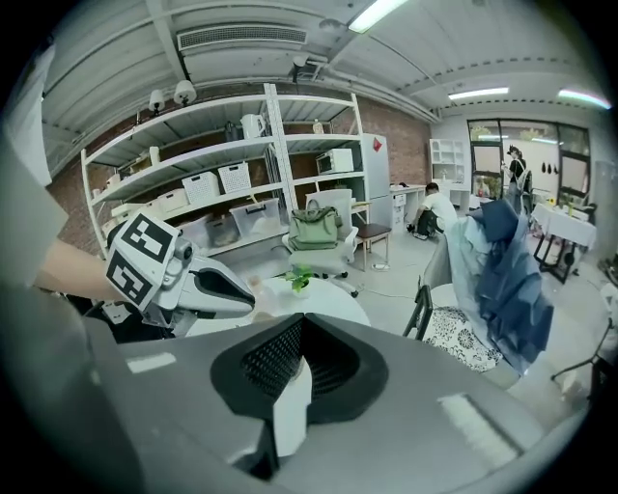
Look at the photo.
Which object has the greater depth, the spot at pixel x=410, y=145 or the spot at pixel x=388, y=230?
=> spot at pixel x=410, y=145
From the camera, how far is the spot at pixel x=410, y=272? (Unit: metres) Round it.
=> 1.3
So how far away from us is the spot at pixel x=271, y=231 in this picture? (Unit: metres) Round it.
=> 1.3
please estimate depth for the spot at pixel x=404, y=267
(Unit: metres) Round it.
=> 1.4
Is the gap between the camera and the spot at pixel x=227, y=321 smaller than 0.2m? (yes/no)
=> no
